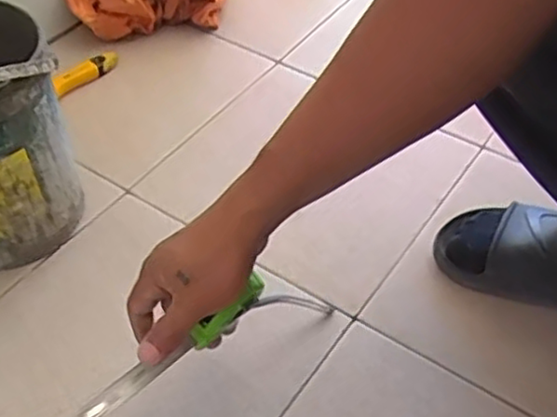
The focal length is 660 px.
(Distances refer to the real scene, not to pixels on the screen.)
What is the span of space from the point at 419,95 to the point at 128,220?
392 mm

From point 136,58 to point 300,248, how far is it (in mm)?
408

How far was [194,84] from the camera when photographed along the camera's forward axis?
91.9 centimetres

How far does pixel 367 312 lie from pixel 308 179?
8.66 inches

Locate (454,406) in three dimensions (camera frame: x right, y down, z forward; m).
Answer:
(0.154, 0.173, 0.570)

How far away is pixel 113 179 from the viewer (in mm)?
778

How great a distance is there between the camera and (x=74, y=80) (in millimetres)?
878

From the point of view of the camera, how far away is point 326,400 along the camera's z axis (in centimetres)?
57.8

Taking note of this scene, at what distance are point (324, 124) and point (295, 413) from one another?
26.0 cm

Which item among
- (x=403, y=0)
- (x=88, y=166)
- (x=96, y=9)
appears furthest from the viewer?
(x=96, y=9)

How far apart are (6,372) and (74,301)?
9.6cm

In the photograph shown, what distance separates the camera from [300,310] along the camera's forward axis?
63.9 centimetres

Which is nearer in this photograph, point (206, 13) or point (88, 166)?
point (88, 166)

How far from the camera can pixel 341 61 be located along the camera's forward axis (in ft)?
1.53

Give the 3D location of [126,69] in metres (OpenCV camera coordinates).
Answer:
(-0.208, -0.188, 0.918)

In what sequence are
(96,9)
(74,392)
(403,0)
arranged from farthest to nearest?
(96,9) → (74,392) → (403,0)

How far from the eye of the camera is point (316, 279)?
0.68 m

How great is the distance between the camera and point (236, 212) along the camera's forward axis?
18.63 inches

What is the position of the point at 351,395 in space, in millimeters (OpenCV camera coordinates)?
(65, 167, 581)

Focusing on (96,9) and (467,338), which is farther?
(96,9)

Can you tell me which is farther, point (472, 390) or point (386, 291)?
point (386, 291)

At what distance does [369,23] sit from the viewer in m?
0.45

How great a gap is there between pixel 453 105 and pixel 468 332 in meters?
0.26
